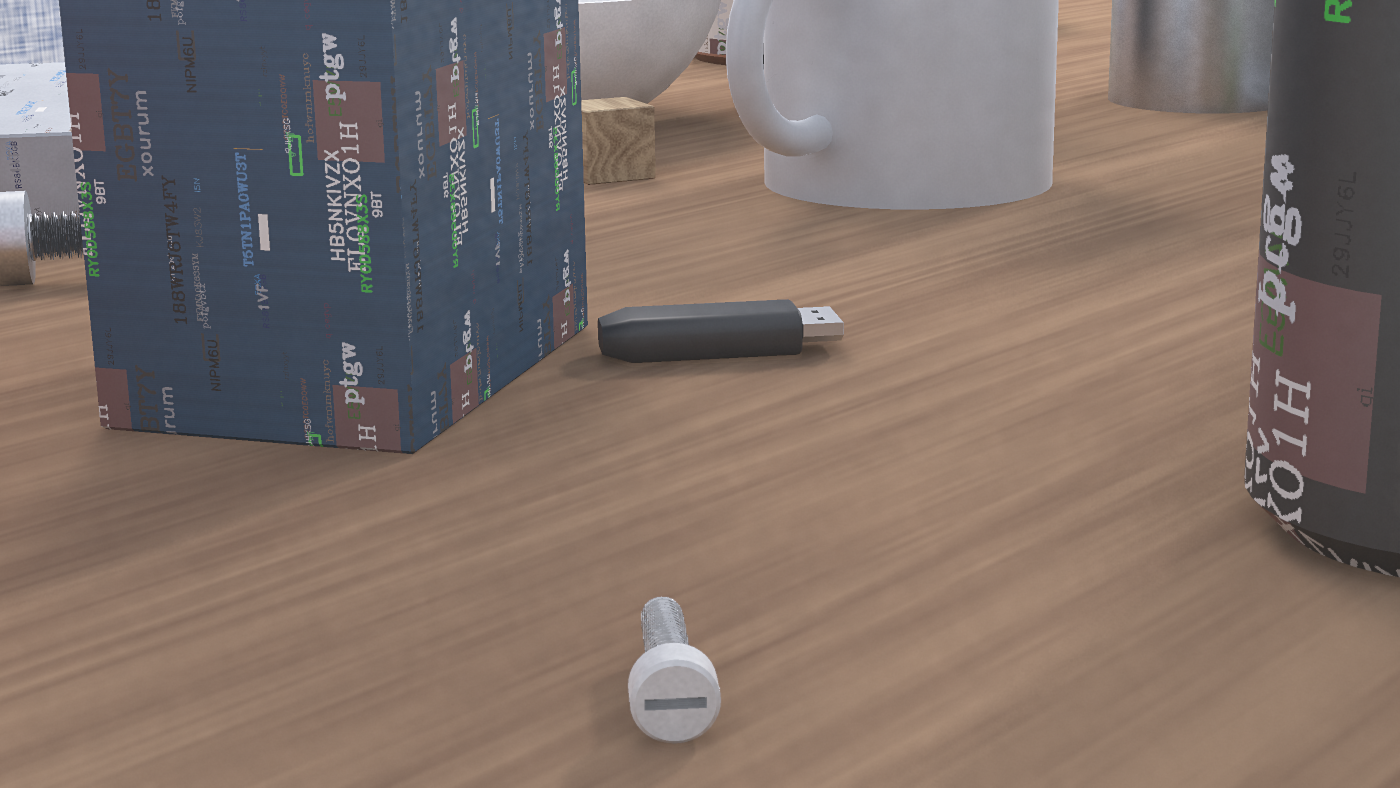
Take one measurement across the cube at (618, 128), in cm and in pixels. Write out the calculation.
Real size ≈ 2.5 cm
Edges: (617, 97), (620, 181)
Size in pixels = √((620 − 617)² + (181 − 97)²) = 84 px
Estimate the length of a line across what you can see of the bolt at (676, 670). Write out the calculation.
Real size ≈ 1.0 cm
Edges: (631, 670), (714, 670)
Size in pixels = 714 − 631 = 83 px
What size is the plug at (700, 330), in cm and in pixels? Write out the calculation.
Real size ≈ 5.1 cm
Edges: (598, 336), (843, 324)
Size in pixels = √((843 − 598)² + (336 − 324)²) = 245 px
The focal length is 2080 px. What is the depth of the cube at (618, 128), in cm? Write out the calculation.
Depth = focal length × real size ÷ size in pixels = 2080 × 2.5 ÷ 84 = 61.9 cm
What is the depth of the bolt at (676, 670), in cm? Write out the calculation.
Depth = focal length × real size ÷ size in pixels = 2080 × 1.0 ÷ 83 = 25.1 cm
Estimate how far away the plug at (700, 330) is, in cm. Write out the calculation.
Depth = focal length × real size ÷ size in pixels = 2080 × 5.1 ÷ 245 = 43.3 cm
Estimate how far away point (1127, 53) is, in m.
0.757
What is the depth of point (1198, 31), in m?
0.736
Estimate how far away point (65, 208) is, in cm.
55.6
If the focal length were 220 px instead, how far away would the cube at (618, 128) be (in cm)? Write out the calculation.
Depth = focal length × real size ÷ size in pixels = 220 × 2.5 ÷ 84 = 6.5 cm
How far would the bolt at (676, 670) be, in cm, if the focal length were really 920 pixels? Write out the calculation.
Depth = focal length × real size ÷ size in pixels = 920 × 1.0 ÷ 83 = 11.1 cm
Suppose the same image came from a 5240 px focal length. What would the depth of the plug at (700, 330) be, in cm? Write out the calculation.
Depth = focal length × real size ÷ size in pixels = 5240 × 5.1 ÷ 245 = 109.1 cm
